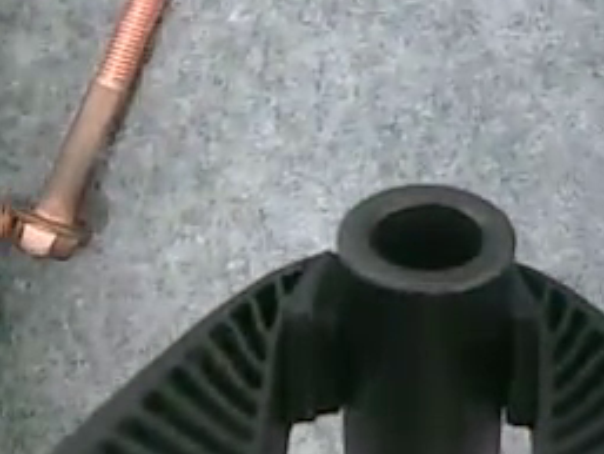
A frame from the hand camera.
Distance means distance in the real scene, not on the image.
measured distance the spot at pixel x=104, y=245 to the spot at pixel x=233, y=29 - 6.6 centimeters
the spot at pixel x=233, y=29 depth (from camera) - 27.9 centimeters
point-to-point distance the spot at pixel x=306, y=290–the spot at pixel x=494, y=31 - 14.5 centimeters
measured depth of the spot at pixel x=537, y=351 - 11.8 centimeters
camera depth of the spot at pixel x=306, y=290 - 12.7 centimeters
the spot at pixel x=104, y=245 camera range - 29.2 centimeters
